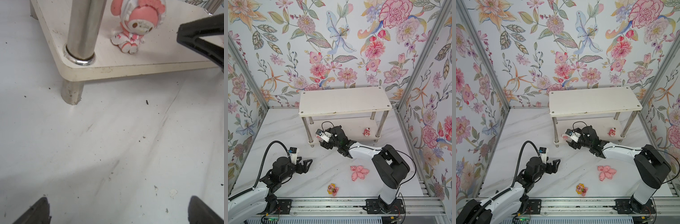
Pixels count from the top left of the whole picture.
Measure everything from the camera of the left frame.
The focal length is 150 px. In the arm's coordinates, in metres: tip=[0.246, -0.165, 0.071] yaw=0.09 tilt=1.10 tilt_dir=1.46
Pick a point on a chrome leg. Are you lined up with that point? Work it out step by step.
Chrome leg: pixel (84, 24)
Going straight down, the gripper lands at: (93, 214)
Offset right in the picture ≈ -0.043 m
Offset up in the picture ≈ 0.111 m
Picture right, in the arm's axes = (cos(yaw), sin(yaw)) = (cos(0.09), sin(0.09)) = (0.996, 0.090)
Picture up, in the arm's axes = (-sin(yaw), cos(yaw)) = (-0.090, 0.996)
Move = offset right × picture right + offset up × picture up = -0.043 × (0.996, 0.090) + 0.111 × (-0.090, 0.996) = (-0.053, 0.107) m
Target = tip + move = (0.246, -0.165) + (-0.053, 0.107) = (0.193, -0.058) m
Distance to move = √((-0.053)² + 0.107²) = 0.119 m
Lined up (within 0.02 m)? 0.119 ≥ 0.02, so no
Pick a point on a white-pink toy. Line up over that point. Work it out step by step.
White-pink toy: pixel (136, 19)
Going straight down, the gripper lands at: (93, 214)
Offset right in the picture ≈ 0.002 m
Offset up in the picture ≈ 0.143 m
Picture right, in the arm's axes = (cos(yaw), sin(yaw)) = (cos(0.09), sin(0.09)) = (0.996, 0.090)
Picture up, in the arm's axes = (-sin(yaw), cos(yaw)) = (-0.090, 0.996)
Move = offset right × picture right + offset up × picture up = 0.002 × (0.996, 0.090) + 0.143 × (-0.090, 0.996) = (-0.011, 0.143) m
Target = tip + move = (0.246, -0.165) + (-0.011, 0.143) = (0.235, -0.022) m
Distance to move = √((-0.011)² + 0.143²) = 0.143 m
Lined up to begin with (within 0.02 m)? 0.143 ≥ 0.02, so no
